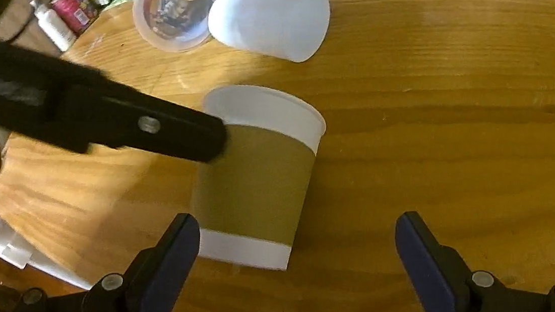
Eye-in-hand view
**Ignore everything else; how wide is the brown-sleeved paper cup located at (247,195)?**
2.1 inches

**Give me the range from the camera to the brown-sleeved paper cup located at (247,195).**
5.4 inches

**Roughly how long would you say the brown-sleeved paper cup located at (247,195) is?**
3.2 inches

